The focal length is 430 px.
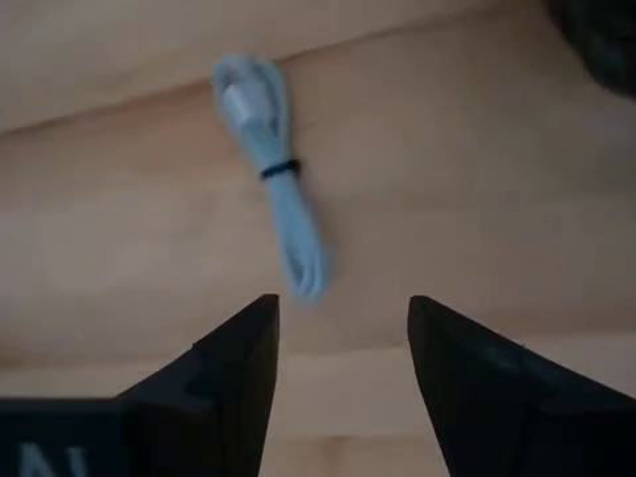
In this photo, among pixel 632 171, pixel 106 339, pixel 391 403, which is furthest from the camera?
pixel 106 339

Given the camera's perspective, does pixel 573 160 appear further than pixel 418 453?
No

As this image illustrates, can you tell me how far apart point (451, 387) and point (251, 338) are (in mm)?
39

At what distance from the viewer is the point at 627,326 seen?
17.9cm

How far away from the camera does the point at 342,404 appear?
0.702 feet

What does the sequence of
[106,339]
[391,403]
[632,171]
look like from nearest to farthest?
1. [632,171]
2. [391,403]
3. [106,339]

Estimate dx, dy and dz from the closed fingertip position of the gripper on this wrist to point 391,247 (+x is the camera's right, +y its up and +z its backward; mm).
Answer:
(25, 16, -85)

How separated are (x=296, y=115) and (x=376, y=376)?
129 mm

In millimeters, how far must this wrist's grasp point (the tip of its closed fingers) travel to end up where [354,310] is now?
96

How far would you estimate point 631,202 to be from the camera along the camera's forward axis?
17.0 cm

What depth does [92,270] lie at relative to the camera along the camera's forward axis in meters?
0.234

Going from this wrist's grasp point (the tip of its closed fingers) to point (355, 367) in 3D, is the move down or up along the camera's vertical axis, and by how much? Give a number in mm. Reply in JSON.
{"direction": "down", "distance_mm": 43}

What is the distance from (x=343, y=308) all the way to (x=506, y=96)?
0.377 ft

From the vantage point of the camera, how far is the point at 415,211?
189 millimetres

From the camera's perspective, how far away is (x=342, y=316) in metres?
0.206

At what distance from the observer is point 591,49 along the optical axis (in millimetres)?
163

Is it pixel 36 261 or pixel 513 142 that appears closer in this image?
pixel 513 142

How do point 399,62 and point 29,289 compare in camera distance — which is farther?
point 29,289

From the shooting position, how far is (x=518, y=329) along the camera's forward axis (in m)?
0.189

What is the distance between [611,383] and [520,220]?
8.1cm

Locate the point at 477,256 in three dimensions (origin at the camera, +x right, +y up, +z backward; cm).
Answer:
(6.9, -0.8, -18.7)

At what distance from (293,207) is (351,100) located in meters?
0.053

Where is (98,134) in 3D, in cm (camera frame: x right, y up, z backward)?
(-11.3, 5.4, -21.8)

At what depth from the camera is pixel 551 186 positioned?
6.91 inches

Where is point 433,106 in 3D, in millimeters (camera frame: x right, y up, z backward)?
(48, 55, -180)

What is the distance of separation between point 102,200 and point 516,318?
21.1 centimetres

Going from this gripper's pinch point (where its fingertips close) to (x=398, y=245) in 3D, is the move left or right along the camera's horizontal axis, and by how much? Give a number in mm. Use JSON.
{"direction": "right", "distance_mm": 28}
